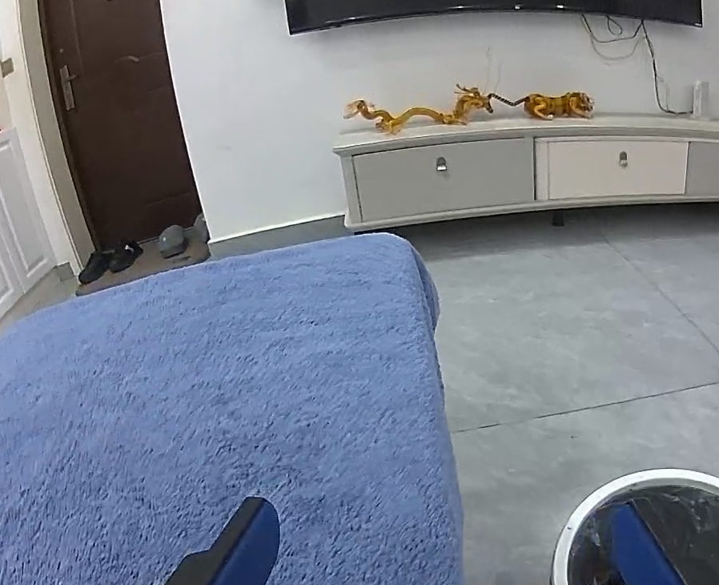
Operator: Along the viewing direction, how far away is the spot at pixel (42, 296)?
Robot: 230.1 centimetres
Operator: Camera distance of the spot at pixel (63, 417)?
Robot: 36.0 centimetres
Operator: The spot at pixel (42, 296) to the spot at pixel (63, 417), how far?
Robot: 245.0 centimetres
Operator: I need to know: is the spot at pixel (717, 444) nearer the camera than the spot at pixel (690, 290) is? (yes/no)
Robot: Yes
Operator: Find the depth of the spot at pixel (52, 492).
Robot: 28.0 centimetres
